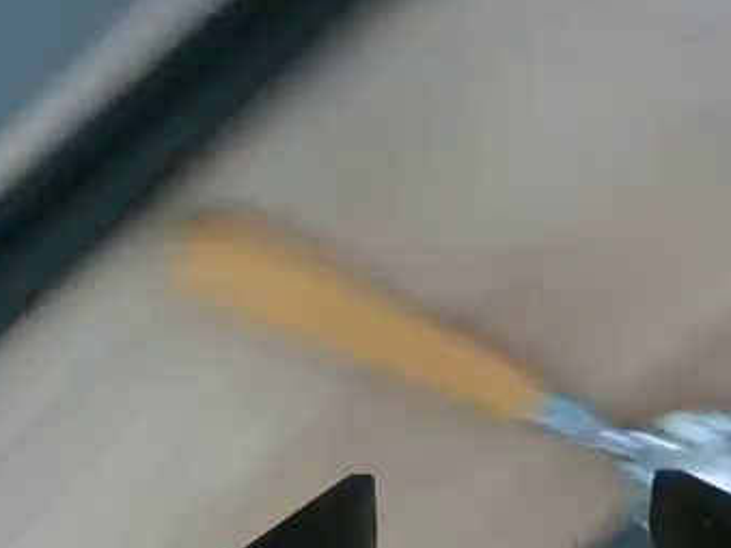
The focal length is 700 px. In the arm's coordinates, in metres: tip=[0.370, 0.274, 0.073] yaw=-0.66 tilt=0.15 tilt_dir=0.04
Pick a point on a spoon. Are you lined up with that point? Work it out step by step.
Spoon: at (505, 389)
Going straight down, the gripper lands at: (455, 385)
Offset right in the picture: about 0.013 m
Offset up in the picture: about -0.002 m
Picture right, in the arm's axes = (cos(yaw), sin(yaw)) = (cos(-0.66), sin(-0.66)) = (0.790, -0.613)
Picture up, in the arm's axes = (-sin(yaw), cos(yaw)) = (0.613, 0.790)
Move = offset right * picture right + offset up * picture up = 0.013 * (0.790, -0.613) + (-0.002) * (0.613, 0.790) = (0.009, -0.010) m
New position = tip + move = (0.370, 0.274) + (0.009, -0.010) = (0.379, 0.264) m
Distance to move = sqrt(0.009^2 + (-0.010)^2) = 0.013 m
Lined up (within 0.02 m)? 0.013 < 0.02, so yes
